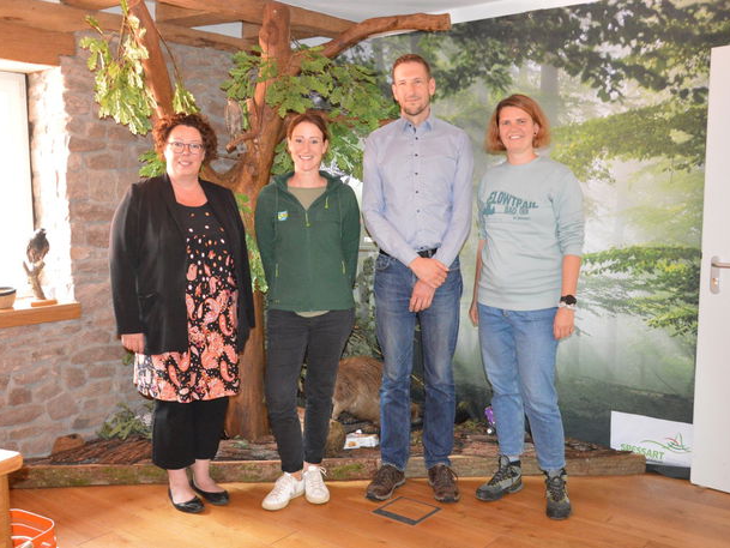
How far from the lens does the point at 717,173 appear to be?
3.20 metres

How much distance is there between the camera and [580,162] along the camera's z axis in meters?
3.89

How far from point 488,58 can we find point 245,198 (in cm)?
175

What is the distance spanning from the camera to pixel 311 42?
16.0 ft

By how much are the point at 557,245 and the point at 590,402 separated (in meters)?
1.50

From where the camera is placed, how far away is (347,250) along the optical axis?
2.96 metres

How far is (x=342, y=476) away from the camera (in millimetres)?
3377

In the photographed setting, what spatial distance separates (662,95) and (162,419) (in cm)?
291

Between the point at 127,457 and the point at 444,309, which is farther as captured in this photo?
the point at 127,457

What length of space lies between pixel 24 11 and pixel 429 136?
210 cm

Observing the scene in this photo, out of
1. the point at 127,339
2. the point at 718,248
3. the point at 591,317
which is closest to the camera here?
the point at 127,339

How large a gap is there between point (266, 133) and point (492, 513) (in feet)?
7.23

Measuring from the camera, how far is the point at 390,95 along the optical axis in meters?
4.63

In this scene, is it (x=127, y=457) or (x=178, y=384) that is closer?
(x=178, y=384)

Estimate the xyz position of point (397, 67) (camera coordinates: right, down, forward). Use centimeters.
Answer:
(13, -85, 284)

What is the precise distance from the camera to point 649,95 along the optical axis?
3632 millimetres

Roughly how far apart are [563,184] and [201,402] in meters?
1.75

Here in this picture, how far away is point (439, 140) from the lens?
291 centimetres

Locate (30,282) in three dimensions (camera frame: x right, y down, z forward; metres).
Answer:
(-1.79, 0.04, 3.65)

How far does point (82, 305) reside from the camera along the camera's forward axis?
3.85 meters

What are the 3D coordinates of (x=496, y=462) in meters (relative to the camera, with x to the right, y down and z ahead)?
(0.65, 0.93, 3.42)

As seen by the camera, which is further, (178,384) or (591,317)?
(591,317)

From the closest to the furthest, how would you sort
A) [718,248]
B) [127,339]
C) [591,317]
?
1. [127,339]
2. [718,248]
3. [591,317]
